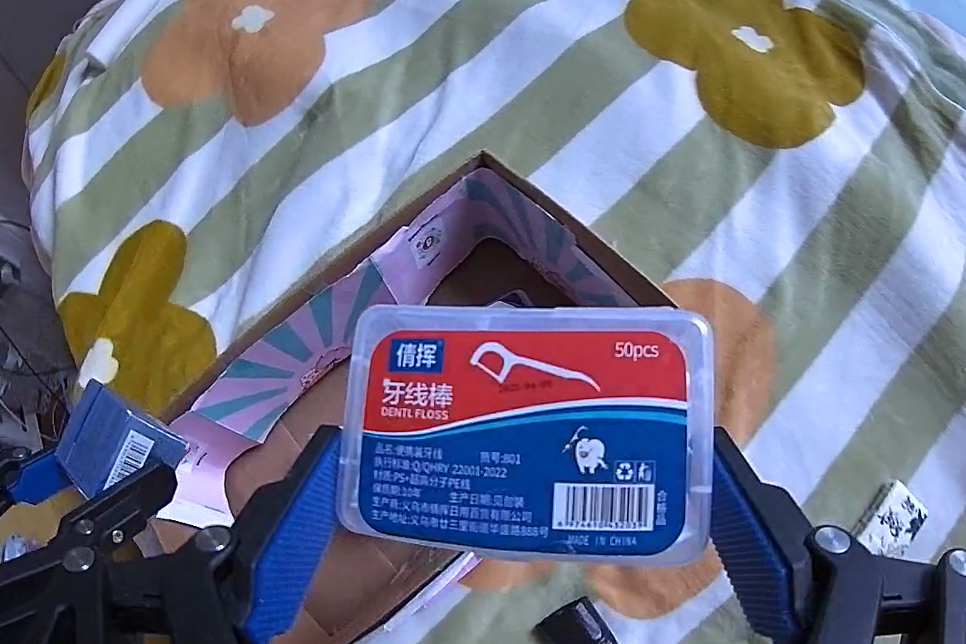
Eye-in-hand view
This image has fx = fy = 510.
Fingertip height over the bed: 0.216 m
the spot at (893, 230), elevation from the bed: 0.039 m
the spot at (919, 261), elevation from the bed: 0.042 m
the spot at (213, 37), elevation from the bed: 0.042 m
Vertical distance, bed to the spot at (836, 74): 0.022 m
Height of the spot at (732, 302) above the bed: 0.000 m
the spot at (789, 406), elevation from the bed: 0.000 m
